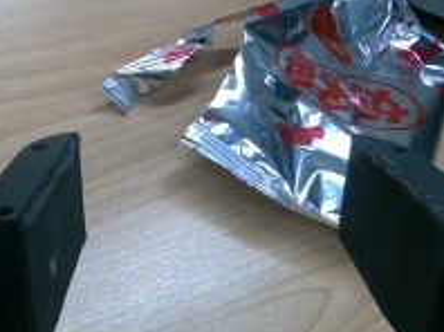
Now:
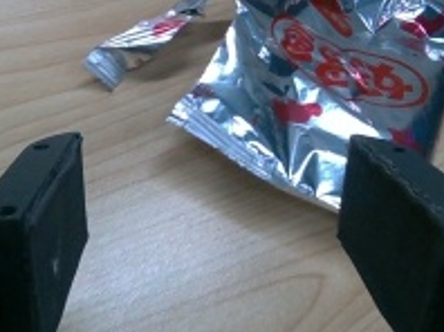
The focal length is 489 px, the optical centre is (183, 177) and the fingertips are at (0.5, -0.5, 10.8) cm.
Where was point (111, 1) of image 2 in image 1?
[124, 30]
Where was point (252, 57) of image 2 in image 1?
[258, 83]
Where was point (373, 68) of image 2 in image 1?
[371, 93]
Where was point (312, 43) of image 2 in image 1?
[314, 70]
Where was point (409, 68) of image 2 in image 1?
[405, 93]
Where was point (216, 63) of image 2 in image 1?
[225, 89]
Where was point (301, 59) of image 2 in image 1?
[304, 85]
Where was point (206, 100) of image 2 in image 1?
[216, 123]
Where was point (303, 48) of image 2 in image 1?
[306, 75]
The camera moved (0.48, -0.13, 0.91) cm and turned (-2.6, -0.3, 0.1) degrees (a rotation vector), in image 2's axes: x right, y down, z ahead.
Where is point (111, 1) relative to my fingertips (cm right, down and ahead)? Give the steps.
Match in image 1: (124, 30)
Lens distortion: small
Corrected for the turn = (124, 30) rotated by (2.6, 0.3, -0.1) degrees = (125, 6)
Parallax in x = 125 - 111 = 14 px
Pixels from centre = 125 - 183 = -58 px
Depth = (focal length * move right - pixels from centre * move ahead) / parallax = (489 * 0.48 - (-58) * 0.91) / 14 = (234.72 - (-52.78)) / 14 = 287.5 / 14 = 20.5 cm
Right of the camera = (x - centre x) * depth / focal length = (111 - 183) * 20.5 / 489 = -3.0 cm
Down from the camera = (y - centre y) * depth / focal length = (1 - 177) * 20.5 / 489 = -7.4 cm
From the fingertips = (right, down, depth) - fingertips = (-3.0, -7.4, 20.5) - (0.5, -0.5, 10.8) = (-3.5, -6.9, 9.7) cm
If I closed now, would that point be between the fingertips? no
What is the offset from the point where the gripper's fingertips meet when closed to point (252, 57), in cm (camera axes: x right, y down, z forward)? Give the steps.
Match in image 1: (258, 83)
Lens distortion: small
Corrected for the turn = (258, 83) rotated by (2.6, 0.3, -0.1) degrees = (261, 60)
Parallax in x = 261 - 252 = 9 px, too small to triangulate
Depth ≈ 17.1 cm
Right of the camera = (x - centre x) * depth / focal length = (252 - 183) * 17.1 / 489 = 2.4 cm
Down from the camera = (y - centre y) * depth / focal length = (57 - 177) * 17.1 / 489 = -4.2 cm
From the fingertips = (right, down, depth) - fingertips = (2.4, -4.2, 17.1) - (0.5, -0.5, 10.8) = (1.9, -3.7, 6.3) cm
If I closed now, would that point be between the fingertips? no
